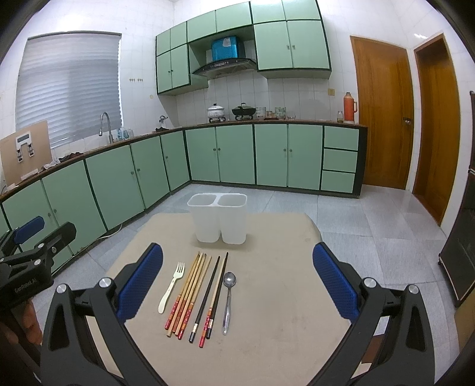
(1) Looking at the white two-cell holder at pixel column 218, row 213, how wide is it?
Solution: Roughly 14.0 centimetres
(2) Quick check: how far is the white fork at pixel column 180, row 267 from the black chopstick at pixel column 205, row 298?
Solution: Roughly 12.0 centimetres
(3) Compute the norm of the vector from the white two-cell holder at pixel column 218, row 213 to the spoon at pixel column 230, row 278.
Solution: Roughly 16.1 centimetres
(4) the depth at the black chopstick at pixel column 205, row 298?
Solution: Roughly 32.6 centimetres
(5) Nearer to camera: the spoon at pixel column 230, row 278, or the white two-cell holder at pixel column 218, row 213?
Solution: The spoon
